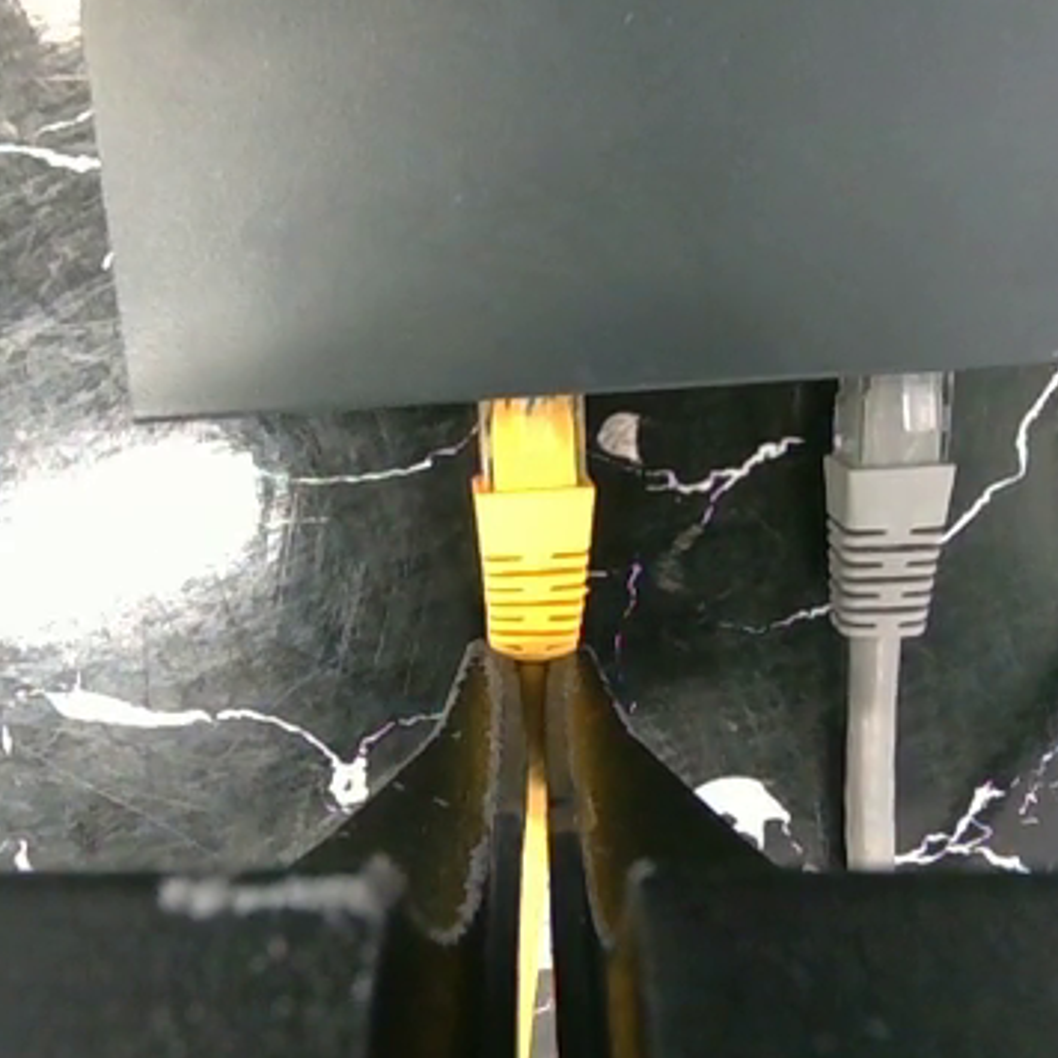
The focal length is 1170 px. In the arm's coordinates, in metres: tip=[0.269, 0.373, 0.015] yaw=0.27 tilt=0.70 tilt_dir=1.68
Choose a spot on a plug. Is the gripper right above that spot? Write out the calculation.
Plug: pixel (533, 551)
Spot straight below the gripper: (535, 669)
Offset right in the image: about -0.001 m
Offset up in the image: about 0.018 m
Image right, in the arm's axes = (cos(yaw), sin(yaw)) = (cos(0.27), sin(0.27)) = (0.964, 0.267)
Image up, in the arm's axes = (-sin(yaw), cos(yaw)) = (-0.267, 0.964)
Move = offset right * image right + offset up * image up = -0.001 * (0.964, 0.267) + 0.018 * (-0.267, 0.964) = (-0.006, 0.017) m
Target = tip + move = (0.269, 0.373) + (-0.006, 0.017) = (0.263, 0.390) m
Length of the move = sqrt((-0.006)^2 + 0.017^2) = 0.018 m
Lined up (within 0.02 m)? 0.018 < 0.02, so yes
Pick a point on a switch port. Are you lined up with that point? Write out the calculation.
Switch port: pixel (536, 381)
Spot straight below the gripper: (535, 669)
Offset right in the image: about -0.002 m
Offset up in the image: about 0.038 m
Image right, in the arm's axes = (cos(yaw), sin(yaw)) = (cos(0.27), sin(0.27)) = (0.964, 0.267)
Image up, in the arm's axes = (-sin(yaw), cos(yaw)) = (-0.267, 0.964)
Move = offset right * image right + offset up * image up = -0.002 * (0.964, 0.267) + 0.038 * (-0.267, 0.964) = (-0.012, 0.036) m
Target = tip + move = (0.269, 0.373) + (-0.012, 0.036) = (0.257, 0.409) m
Length of the move = sqrt((-0.012)^2 + 0.036^2) = 0.038 m
Lined up (within 0.02 m)? 0.038 >= 0.02, so no
